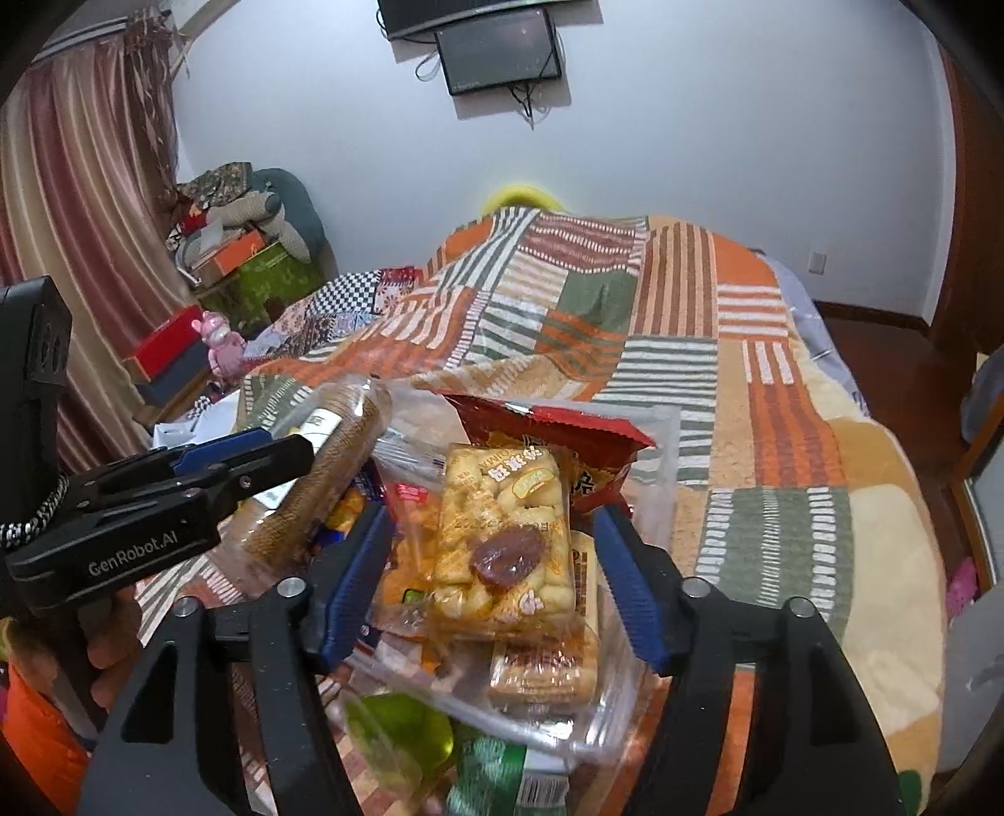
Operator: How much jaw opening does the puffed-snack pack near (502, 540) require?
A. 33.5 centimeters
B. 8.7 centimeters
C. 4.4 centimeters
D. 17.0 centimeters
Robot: C
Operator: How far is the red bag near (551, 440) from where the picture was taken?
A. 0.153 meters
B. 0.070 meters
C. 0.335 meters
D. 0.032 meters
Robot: A
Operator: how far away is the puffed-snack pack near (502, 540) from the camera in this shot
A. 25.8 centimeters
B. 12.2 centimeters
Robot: B
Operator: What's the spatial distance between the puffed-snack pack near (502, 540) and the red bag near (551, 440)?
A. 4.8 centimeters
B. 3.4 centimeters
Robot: A
